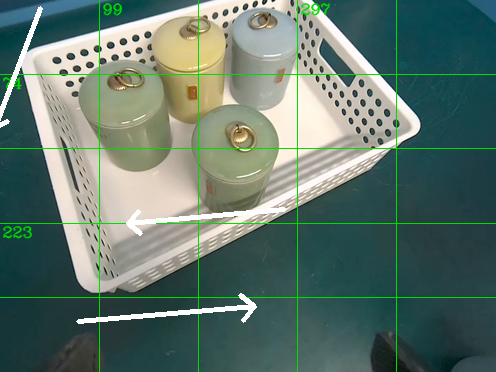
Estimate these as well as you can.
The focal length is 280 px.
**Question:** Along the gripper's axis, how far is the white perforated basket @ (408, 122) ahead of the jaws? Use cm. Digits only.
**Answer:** 22

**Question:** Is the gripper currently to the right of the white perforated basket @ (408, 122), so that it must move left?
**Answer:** no

